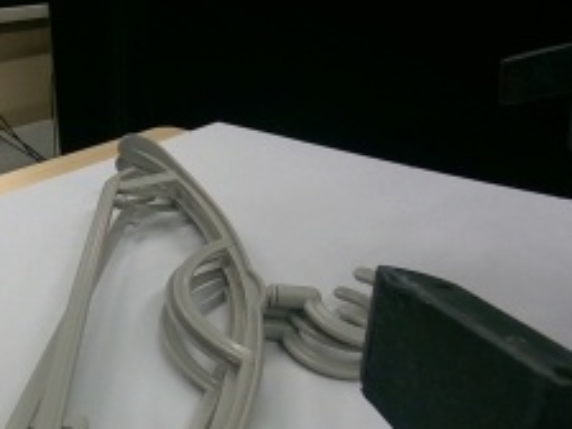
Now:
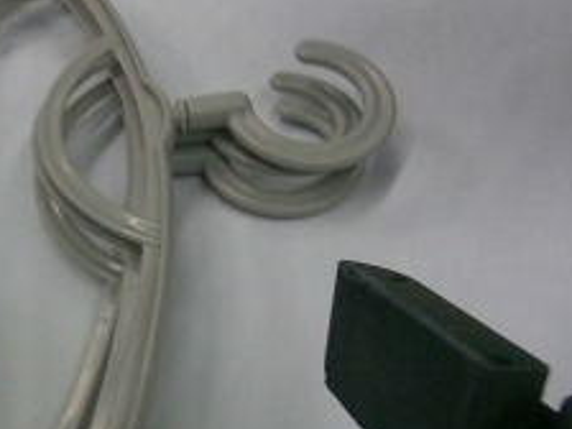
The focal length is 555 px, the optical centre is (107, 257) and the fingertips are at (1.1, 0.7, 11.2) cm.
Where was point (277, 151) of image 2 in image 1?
[337, 329]
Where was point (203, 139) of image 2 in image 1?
[284, 315]
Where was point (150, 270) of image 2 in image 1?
[246, 377]
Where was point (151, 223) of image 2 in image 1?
[248, 350]
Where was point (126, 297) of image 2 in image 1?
[224, 395]
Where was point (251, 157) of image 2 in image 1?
[318, 331]
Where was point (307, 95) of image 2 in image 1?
[359, 304]
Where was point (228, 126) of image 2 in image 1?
[304, 307]
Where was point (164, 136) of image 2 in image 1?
[260, 303]
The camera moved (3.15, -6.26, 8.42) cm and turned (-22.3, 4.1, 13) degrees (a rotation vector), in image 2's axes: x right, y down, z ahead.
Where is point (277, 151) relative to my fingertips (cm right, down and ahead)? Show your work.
Same point in image 1: (337, 329)
Lens distortion: small
Corrected for the turn = (337, 329) rotated by (22.3, -4.1, -13) degrees = (286, 61)
Disparity in y = 61 − 151 = -90 px
Pixels from centre = 61 − 257 = -196 px
Depth = (focal length × move down − pixels from centre × move ahead) ÷ disparity = (555 × (-6.26) − (-196) × 8.42) ÷ (-90) = (-3474.3 − (-1650.32)) ÷ (-90) = -1823.98 ÷ (-90) = 20.3 cm
Right of the camera = (x − centre x) × depth ÷ focal length = (277 − 107) × 20.3 ÷ 555 = 6.2 cm
Down from the camera = (y − centre y) × depth ÷ focal length = (151 − 257) × 20.3 ÷ 555 = -3.9 cm
From the fingertips = (right, down, depth) − fingertips = (6.2, -3.9, 20.3) − (1.1, 0.7, 11.2) = (5.1, -4.6, 9.1) cm
Between the fingers? no
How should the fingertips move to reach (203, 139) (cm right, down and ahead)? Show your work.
Same point in image 1: (284, 315)
Lens distortion: small
Corrected for the turn = (284, 315) rotated by (22.3, -4.1, -13) degrees = (232, 58)
Disparity in y = 58 − 139 = -81 px
Pixels from centre = 58 − 257 = -199 px
Depth = (focal length × move down − pixels from centre × move ahead) ÷ disparity = (555 × (-6.26) − (-199) × 8.42) ÷ (-81) = (-3474.3 − (-1675.58)) ÷ (-81) = -1798.72 ÷ (-81) = 22.2 cm
Right of the camera = (x − centre x) × depth ÷ focal length = (203 − 107) × 22.2 ÷ 555 = 3.8 cm
Down from the camera = (y − centre y) × depth ÷ focal length = (139 − 257) × 22.2 ÷ 555 = -4.7 cm
From the fingertips = (right, down, depth) − fingertips = (3.8, -4.7, 22.2) − (1.1, 0.7, 11.2) = (2.7, -5.4, 11.0) cm
Between the fingers? no
